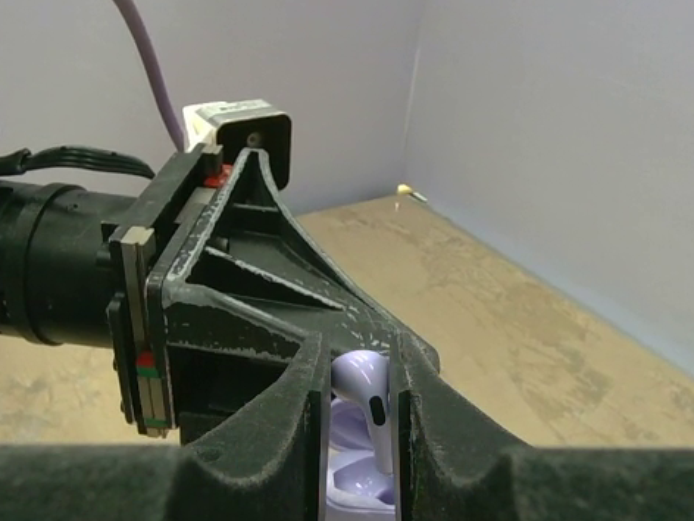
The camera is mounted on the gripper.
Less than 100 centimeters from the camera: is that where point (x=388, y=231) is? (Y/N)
Y
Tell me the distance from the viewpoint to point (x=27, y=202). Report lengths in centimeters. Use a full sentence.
Along the camera's viewing axis, point (x=27, y=202) is 19.8 centimeters out.
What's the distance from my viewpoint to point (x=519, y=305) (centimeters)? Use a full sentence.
The estimated depth of point (x=519, y=305) from the camera is 64.8 centimeters.
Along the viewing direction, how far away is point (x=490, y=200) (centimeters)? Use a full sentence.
Looking through the camera, point (x=490, y=200) is about 78.5 centimeters away.
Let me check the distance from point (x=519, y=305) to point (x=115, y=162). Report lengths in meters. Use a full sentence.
The estimated distance from point (x=115, y=162) to point (x=519, y=305) is 0.521 meters.
